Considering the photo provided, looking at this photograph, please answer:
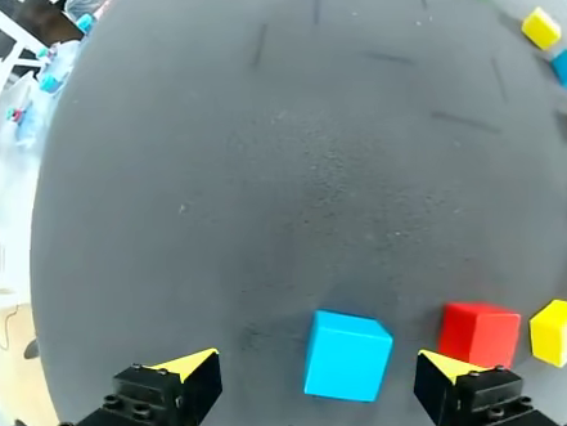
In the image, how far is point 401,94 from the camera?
0.13m

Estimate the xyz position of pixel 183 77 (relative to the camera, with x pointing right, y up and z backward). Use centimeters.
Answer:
(-6.4, 8.6, -14.8)

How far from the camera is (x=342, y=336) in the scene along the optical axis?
0.09 m

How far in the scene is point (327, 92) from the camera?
0.448 ft

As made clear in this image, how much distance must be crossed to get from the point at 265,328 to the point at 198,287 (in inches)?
1.55

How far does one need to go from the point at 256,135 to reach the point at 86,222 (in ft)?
0.39

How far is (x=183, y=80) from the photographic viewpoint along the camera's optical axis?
147mm

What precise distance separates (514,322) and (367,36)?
18.1 cm

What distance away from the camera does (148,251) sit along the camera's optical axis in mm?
133

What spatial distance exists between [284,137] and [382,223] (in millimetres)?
65

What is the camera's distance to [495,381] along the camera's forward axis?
47mm

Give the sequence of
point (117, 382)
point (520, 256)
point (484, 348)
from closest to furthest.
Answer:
1. point (117, 382)
2. point (484, 348)
3. point (520, 256)

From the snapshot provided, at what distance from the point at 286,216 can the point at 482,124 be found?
132 millimetres

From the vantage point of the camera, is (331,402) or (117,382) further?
(331,402)

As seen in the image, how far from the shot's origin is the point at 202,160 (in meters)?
0.14

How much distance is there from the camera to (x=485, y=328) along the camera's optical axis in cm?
8.3

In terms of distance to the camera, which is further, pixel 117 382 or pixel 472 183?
pixel 472 183

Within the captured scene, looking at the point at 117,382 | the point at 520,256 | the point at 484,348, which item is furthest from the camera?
the point at 520,256

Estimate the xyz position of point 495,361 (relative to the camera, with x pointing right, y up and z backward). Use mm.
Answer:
(95, -64, -80)

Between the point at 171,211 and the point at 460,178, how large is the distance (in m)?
0.15

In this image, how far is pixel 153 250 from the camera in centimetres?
13.3

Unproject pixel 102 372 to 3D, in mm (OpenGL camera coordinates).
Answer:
(-126, -97, -127)
